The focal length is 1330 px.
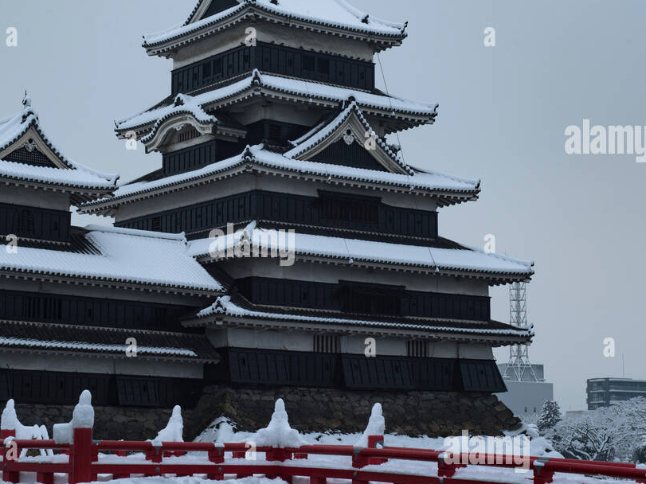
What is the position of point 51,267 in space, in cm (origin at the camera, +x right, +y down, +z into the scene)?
(-1149, 105, 5587)

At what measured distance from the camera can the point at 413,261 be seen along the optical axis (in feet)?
214

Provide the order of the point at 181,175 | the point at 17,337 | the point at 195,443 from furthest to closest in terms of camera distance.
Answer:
the point at 181,175, the point at 17,337, the point at 195,443

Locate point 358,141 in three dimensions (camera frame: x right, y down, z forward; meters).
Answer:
(1.80, -5.07, 67.44)

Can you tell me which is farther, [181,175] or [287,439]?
[181,175]

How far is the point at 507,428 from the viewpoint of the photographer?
67528 mm

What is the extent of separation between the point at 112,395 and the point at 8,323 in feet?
19.0

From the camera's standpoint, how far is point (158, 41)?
72.9 metres

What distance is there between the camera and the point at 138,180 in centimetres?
7158

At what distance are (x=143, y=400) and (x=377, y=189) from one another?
16.9 meters

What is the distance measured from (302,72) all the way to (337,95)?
8.20 ft

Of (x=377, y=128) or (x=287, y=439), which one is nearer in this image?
(x=287, y=439)

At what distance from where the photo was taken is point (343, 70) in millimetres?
71780

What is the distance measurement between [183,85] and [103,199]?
768 cm

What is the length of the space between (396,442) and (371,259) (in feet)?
29.1

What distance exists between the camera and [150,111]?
240 ft

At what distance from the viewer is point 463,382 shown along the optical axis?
67.2 meters

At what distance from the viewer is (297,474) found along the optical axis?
24300 mm

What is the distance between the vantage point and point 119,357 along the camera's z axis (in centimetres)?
5779

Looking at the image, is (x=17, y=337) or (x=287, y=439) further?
(x=17, y=337)

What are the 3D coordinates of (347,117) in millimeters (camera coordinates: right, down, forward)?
(1203, -6114, 65745)

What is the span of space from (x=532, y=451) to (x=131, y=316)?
76.3 feet

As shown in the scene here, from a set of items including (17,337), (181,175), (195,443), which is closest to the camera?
(195,443)
